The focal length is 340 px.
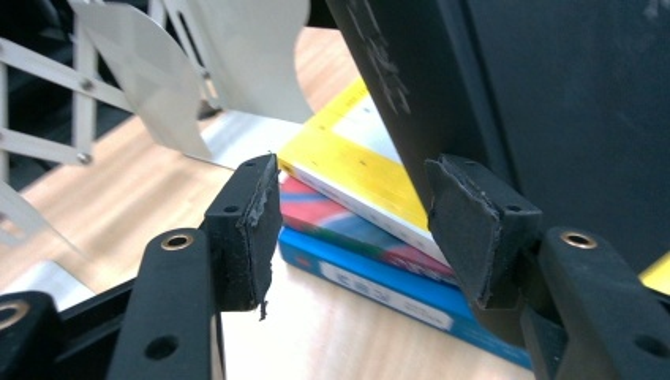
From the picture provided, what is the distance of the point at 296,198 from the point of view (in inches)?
9.11

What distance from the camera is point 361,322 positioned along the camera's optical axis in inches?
8.53

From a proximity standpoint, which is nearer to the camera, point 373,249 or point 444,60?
point 444,60

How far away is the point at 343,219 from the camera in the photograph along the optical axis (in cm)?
21.6

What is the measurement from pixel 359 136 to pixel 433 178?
135 millimetres

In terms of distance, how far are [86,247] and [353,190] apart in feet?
0.78

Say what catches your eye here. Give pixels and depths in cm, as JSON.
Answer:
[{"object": "black book", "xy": [538, 87], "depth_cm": 11.8}]

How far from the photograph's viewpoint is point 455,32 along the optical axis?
106 millimetres

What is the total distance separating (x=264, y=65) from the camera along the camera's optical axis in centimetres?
33.5

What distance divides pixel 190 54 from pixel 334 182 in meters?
0.23

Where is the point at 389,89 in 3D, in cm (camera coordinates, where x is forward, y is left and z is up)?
(13.3, -2.1, 3.9)

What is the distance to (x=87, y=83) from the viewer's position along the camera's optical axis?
270 millimetres

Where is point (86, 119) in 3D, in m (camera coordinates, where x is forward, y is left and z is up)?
(0.277, 0.203, 0.058)

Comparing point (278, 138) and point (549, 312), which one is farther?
point (278, 138)

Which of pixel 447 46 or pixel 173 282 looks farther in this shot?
pixel 447 46

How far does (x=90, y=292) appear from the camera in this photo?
0.828 ft

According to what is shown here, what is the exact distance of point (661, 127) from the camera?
13.6 centimetres

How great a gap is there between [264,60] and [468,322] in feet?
0.93
